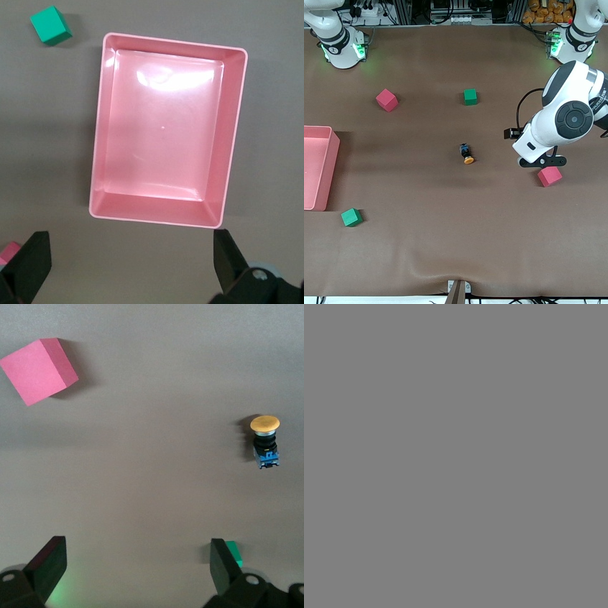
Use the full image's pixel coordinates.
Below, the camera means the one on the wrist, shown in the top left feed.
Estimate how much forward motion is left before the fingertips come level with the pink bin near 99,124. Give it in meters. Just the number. 0.335
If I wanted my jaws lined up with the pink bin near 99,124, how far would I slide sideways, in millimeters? left: 76
